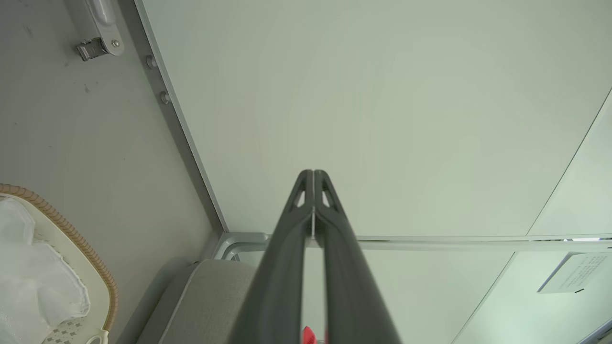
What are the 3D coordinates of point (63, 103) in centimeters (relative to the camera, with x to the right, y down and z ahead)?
(-46.4, -11.4, 42.0)

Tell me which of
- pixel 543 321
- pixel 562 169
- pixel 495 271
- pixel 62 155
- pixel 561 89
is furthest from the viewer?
pixel 543 321

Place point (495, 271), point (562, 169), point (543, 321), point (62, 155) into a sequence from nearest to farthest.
point (62, 155) < point (562, 169) < point (495, 271) < point (543, 321)

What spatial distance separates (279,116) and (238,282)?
18.51 inches

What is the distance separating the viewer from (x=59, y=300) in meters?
0.339

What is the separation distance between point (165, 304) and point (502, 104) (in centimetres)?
98.8

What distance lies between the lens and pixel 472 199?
2.280ft

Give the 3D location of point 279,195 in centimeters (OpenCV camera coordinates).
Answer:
(-9.1, 10.7, 78.8)

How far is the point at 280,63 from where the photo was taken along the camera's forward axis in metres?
0.560

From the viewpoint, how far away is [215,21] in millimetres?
522

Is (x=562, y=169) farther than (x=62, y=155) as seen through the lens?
Yes

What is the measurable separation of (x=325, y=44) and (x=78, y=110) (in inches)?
20.97

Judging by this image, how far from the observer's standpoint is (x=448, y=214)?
0.742 metres

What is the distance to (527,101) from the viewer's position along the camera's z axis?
0.524 m

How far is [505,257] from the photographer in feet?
2.642

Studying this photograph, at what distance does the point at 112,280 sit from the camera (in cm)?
35.9

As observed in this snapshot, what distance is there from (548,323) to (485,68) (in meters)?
1.305

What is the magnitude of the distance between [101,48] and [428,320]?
5.099 feet

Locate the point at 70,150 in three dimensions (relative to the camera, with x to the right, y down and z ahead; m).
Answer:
(-0.460, -0.024, 0.430)

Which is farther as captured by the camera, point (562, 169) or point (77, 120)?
point (562, 169)

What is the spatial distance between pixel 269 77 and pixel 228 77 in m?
0.107

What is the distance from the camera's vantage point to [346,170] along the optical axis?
2.312ft

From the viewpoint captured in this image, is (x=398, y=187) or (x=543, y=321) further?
(x=543, y=321)
